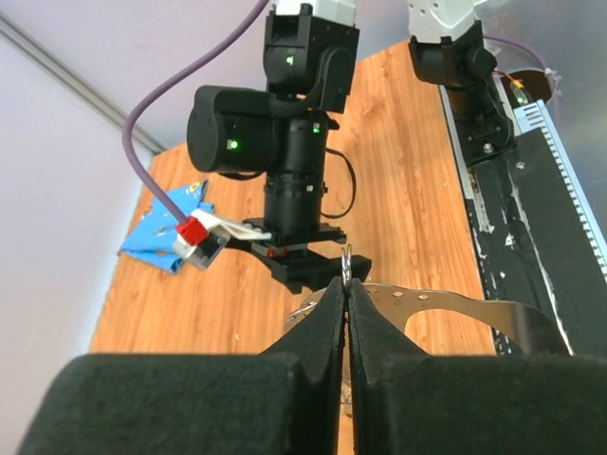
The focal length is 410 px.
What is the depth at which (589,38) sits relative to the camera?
534 millimetres

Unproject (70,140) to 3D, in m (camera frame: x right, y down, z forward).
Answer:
(-0.488, -0.183, 0.918)

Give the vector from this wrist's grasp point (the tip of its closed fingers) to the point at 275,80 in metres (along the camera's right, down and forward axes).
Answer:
(-0.040, -0.152, 0.224)

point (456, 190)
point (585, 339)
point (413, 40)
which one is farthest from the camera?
point (456, 190)

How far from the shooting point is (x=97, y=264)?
0.886 meters

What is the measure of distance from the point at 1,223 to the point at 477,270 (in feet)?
2.570

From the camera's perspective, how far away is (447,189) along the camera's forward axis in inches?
21.19

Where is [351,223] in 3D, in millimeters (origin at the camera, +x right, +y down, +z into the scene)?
(72, -6, 601)

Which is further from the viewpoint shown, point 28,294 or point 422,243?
point 28,294

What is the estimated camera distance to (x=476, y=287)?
44.9cm

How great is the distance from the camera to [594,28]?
538mm

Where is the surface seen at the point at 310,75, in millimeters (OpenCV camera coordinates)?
(7, -128, 345)

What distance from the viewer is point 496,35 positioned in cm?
63.3

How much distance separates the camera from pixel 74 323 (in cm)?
81.2

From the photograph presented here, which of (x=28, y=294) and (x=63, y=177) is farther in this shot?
(x=63, y=177)

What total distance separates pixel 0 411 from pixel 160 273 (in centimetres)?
30.7

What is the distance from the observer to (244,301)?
0.639m

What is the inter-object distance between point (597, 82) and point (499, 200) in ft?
0.680

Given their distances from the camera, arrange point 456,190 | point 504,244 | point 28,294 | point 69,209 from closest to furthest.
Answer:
1. point 504,244
2. point 456,190
3. point 28,294
4. point 69,209

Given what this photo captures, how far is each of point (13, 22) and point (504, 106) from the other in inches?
36.43

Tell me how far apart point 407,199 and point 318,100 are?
0.866 feet

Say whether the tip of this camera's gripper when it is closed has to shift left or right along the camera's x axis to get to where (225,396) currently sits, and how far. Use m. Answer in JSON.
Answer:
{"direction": "left", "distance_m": 0.022}

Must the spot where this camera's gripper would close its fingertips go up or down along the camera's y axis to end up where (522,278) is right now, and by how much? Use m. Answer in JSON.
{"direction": "down", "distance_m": 0.036}

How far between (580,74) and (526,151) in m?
0.140

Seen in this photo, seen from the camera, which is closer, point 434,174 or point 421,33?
point 421,33

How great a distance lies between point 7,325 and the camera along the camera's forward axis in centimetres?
72.1

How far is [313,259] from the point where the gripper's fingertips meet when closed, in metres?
0.222
